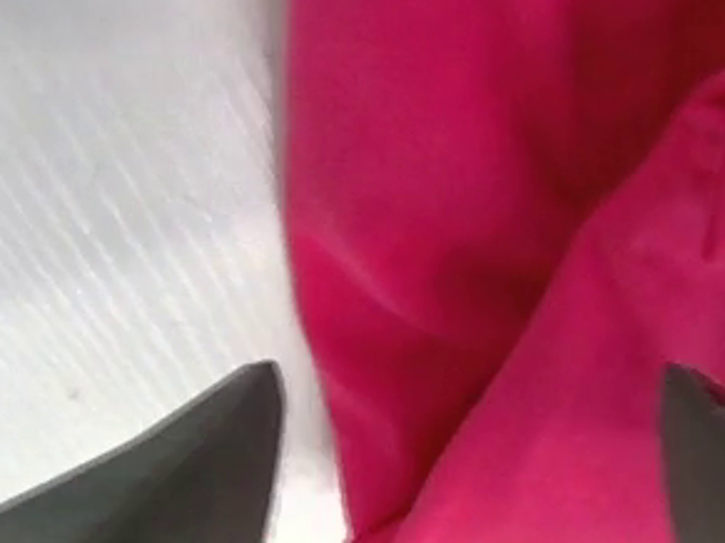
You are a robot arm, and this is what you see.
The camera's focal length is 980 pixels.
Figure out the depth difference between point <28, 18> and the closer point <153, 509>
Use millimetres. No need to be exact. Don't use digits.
eighty-eight millimetres
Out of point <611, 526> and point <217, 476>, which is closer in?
point <217, 476>
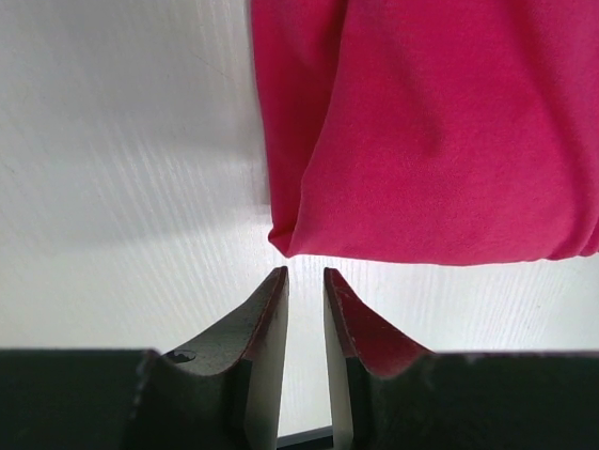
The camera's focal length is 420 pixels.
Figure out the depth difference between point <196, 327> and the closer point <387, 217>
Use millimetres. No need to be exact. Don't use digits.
eighty-five millimetres
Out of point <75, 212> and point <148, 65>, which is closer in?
point <148, 65>
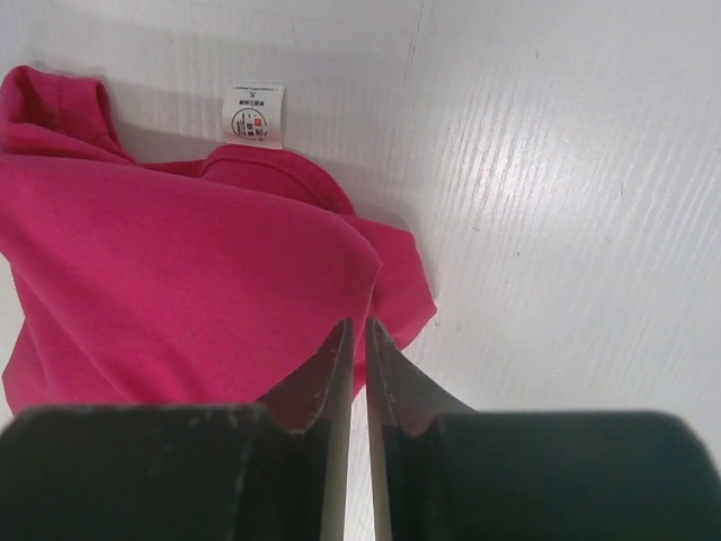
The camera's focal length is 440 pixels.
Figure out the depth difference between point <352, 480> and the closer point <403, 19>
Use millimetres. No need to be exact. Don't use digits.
one hundred seven millimetres
